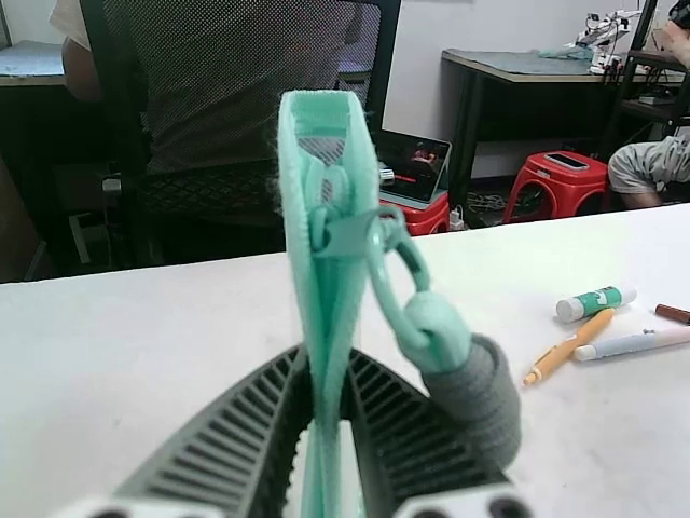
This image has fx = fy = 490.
(1) Looking at this photo, what's the depth of the black chair located at (x=217, y=130)? Tell me briefly.
Solution: Depth: 88.3 centimetres.
(2) Which of these two is further from the camera: the point at (x=499, y=329), the point at (x=405, y=160)? Tell me briefly.
Solution: That would be the point at (x=405, y=160).
(3) camera to the grey tassel located at (x=474, y=390) distance pls
Tell me briefly.
Solution: Approximately 9.8 centimetres.
(4) Say the depth of the point at (x=562, y=432). Tell me briefly.
Solution: Its depth is about 31.9 centimetres.
(5) I wonder if the point at (x=125, y=53) is further away from the camera than the red stool located at (x=561, y=178). Return a boolean.
Solution: false
(6) Depth of the point at (x=291, y=173) from the viewer? Tell me briefly.
Solution: Somewhere near 11.7 centimetres.
(7) Please report the distance between the lens and the point at (x=526, y=37). Tell me briefly.
Solution: I'd say 259.9 centimetres.
